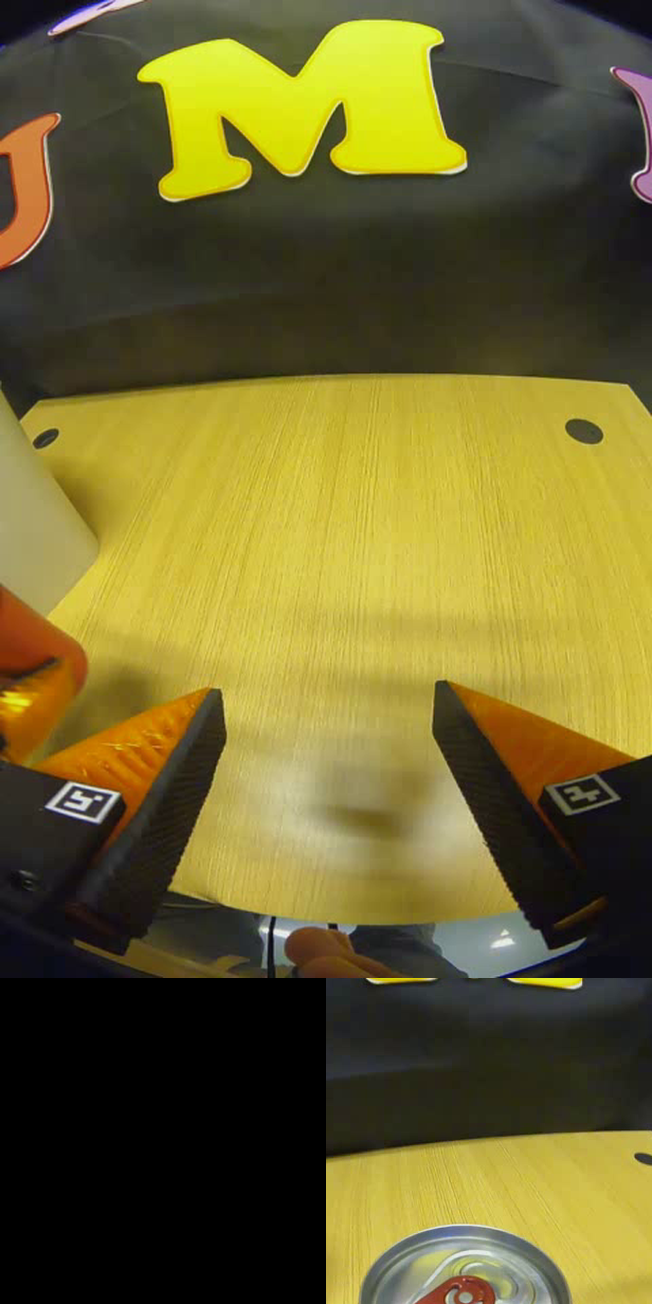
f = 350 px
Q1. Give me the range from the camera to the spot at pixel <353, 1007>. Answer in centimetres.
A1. 42.9 cm.

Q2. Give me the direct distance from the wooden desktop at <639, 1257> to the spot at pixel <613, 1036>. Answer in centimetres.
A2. 43.5 cm.

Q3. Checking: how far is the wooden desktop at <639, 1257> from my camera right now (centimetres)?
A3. 37.1 cm.

